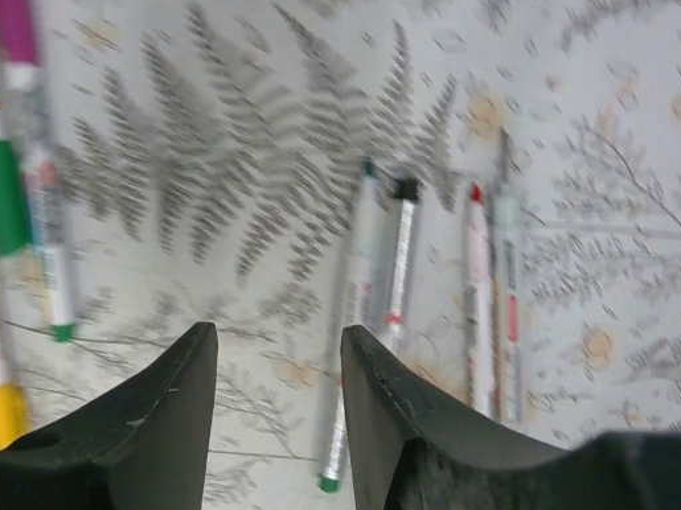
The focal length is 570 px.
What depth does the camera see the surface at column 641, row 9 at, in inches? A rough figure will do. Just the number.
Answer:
9
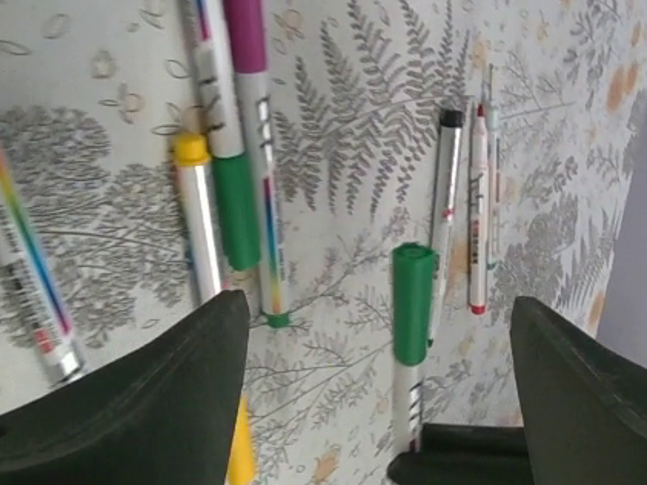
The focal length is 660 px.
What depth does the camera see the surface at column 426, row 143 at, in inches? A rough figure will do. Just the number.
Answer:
13
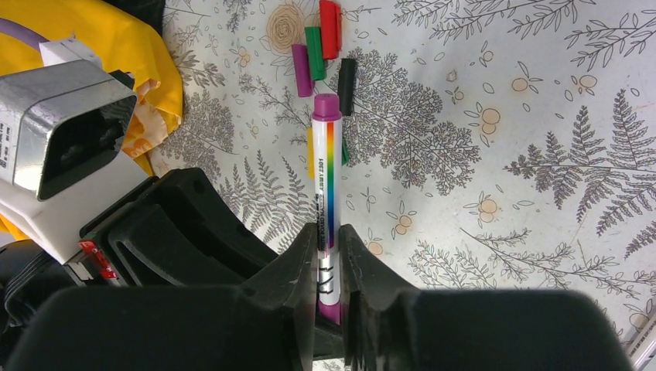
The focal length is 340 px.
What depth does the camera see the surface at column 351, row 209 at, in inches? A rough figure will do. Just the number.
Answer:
11
